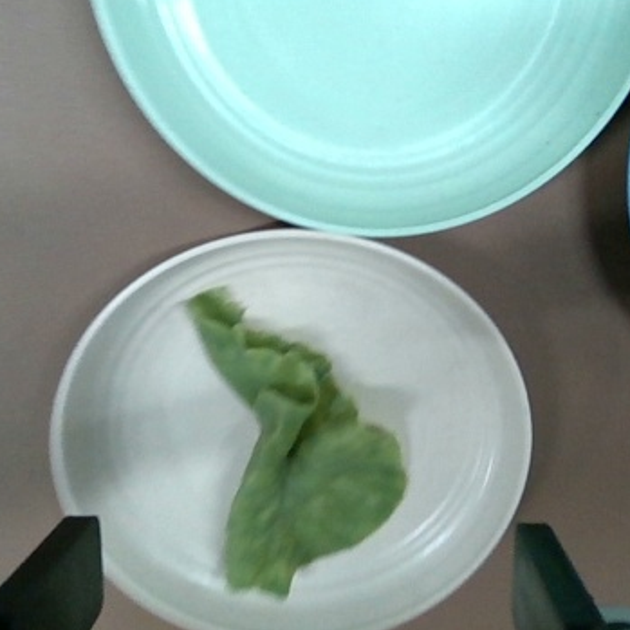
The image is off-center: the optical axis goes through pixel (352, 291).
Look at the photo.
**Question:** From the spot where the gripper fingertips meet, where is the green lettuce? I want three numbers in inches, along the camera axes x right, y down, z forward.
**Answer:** (-0.1, 0.8, 5.5)

